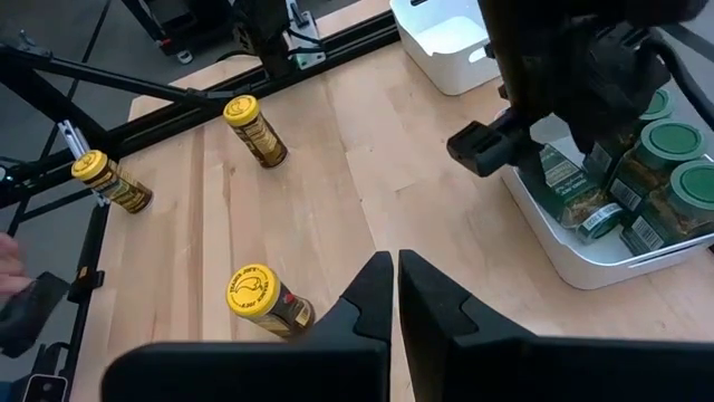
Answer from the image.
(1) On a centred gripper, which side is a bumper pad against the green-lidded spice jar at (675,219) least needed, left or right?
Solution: left
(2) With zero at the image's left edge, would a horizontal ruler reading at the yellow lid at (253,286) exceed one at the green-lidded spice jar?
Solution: no
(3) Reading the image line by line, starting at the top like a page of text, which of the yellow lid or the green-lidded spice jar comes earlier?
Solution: the green-lidded spice jar
